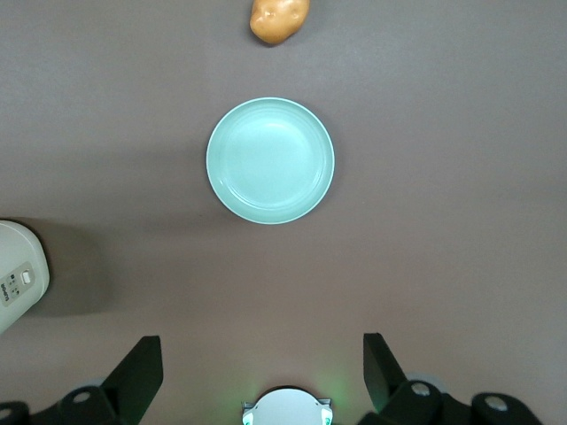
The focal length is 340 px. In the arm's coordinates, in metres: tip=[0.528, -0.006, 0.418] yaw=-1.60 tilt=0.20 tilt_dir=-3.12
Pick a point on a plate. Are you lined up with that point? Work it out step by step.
Plate: pixel (270, 161)
Going straight down, the gripper lands at: (279, 163)
Offset right in the image: about -0.014 m
Offset up in the image: about 0.005 m
Image right, in the arm's axes = (cos(yaw), sin(yaw)) = (cos(-1.60), sin(-1.60)) = (-0.029, -1.000)
Image up, in the arm's axes = (-sin(yaw), cos(yaw)) = (1.000, -0.029)
Move = offset right * image right + offset up * image up = -0.014 * (-0.029, -1.000) + 0.005 * (1.000, -0.029) = (0.005, 0.014) m
Goal = tip + move = (0.528, -0.006) + (0.005, 0.014) = (0.533, 0.008) m
Length of the move = sqrt(0.005^2 + 0.014^2) = 0.015 m
Lined up (within 0.02 m)? 0.015 < 0.02, so yes
